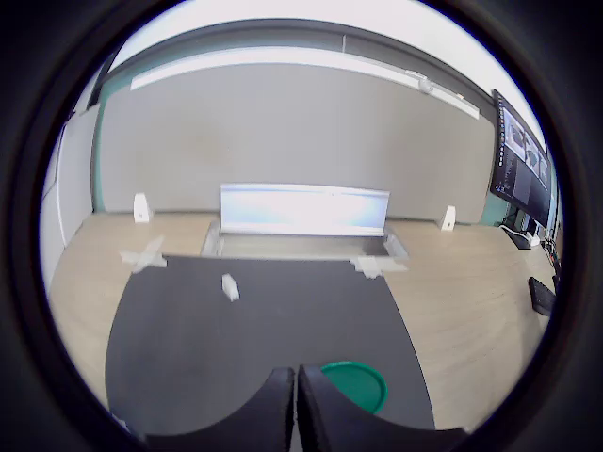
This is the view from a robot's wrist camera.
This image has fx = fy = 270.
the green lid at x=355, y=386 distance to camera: 22cm.
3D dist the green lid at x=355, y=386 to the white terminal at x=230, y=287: 19cm.
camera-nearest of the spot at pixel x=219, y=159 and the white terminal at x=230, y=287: The white terminal at x=230, y=287.
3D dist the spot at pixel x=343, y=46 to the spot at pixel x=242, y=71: 19cm.
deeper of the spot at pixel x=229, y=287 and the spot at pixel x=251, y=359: The spot at pixel x=229, y=287.
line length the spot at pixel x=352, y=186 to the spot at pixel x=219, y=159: 25cm.
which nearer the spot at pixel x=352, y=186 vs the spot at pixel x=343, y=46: The spot at pixel x=343, y=46.
